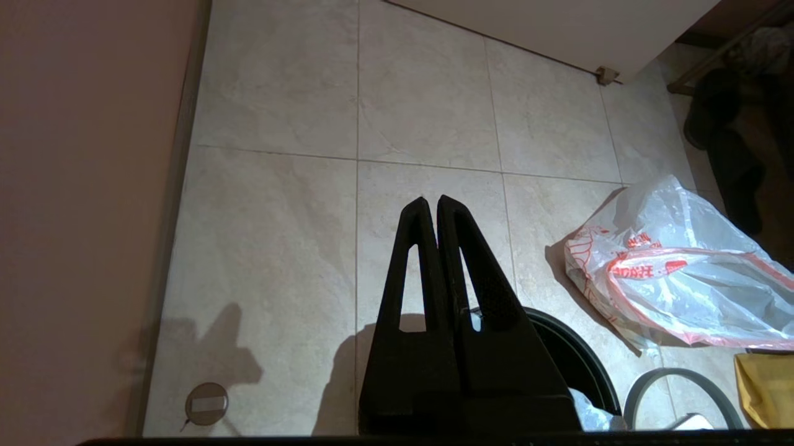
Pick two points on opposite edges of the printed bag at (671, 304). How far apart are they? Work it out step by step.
Real size ≈ 27.7 cm
Endpoints: (635, 348), (737, 228)
Apparent size = √((737 − 635)² + (348 − 228)²) = 157 px
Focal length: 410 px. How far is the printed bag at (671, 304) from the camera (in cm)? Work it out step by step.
Distance from the camera = focal length × real size ÷ apparent size = 410 × 27.7 ÷ 157 = 72.3 cm
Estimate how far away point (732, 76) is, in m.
1.047
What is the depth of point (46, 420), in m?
0.382
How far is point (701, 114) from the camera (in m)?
1.025
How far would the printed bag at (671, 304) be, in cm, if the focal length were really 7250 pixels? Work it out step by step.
Distance from the camera = focal length × real size ÷ apparent size = 7250 × 27.7 ÷ 157 = 1279.1 cm
